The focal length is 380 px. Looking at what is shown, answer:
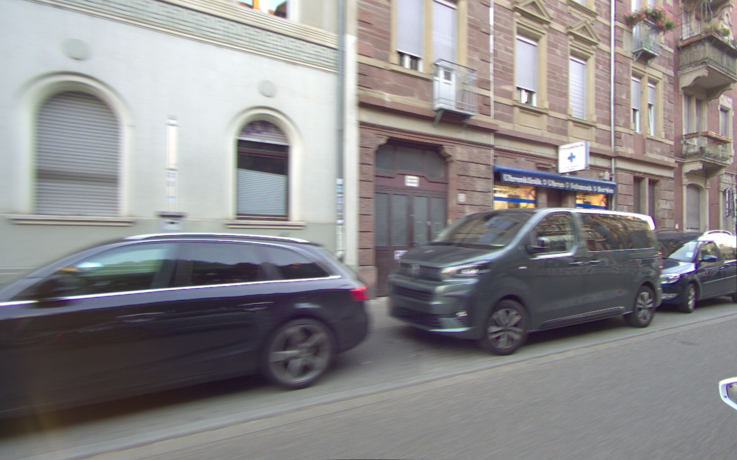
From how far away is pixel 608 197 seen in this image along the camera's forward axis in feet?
42.7

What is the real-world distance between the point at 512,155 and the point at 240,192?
743 cm

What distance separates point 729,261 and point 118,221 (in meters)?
12.5

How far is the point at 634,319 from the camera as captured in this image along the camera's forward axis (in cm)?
622

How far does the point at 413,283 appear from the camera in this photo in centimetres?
498

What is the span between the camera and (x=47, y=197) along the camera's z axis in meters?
5.84

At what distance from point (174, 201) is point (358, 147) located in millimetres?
3700

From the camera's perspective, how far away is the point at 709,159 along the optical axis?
615 inches

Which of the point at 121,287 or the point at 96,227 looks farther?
the point at 96,227

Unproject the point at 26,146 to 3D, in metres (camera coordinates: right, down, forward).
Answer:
(-5.19, -1.25, 5.69)

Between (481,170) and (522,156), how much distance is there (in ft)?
5.93

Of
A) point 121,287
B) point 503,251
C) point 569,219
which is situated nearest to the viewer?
point 121,287

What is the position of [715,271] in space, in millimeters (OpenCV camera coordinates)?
(7471, 817, 8212)

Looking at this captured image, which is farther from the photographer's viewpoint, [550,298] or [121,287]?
[550,298]

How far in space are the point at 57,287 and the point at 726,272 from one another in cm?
1167

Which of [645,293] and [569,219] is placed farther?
[645,293]

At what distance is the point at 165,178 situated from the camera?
6.43m

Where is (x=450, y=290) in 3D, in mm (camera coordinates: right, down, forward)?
(940, 659, 4468)

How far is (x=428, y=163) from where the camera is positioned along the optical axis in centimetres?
1028

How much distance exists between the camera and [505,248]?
4.78m

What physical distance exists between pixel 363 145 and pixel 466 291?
466cm

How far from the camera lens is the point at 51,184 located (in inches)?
231

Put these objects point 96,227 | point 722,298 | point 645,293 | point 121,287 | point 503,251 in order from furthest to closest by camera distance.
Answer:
point 722,298, point 645,293, point 96,227, point 503,251, point 121,287
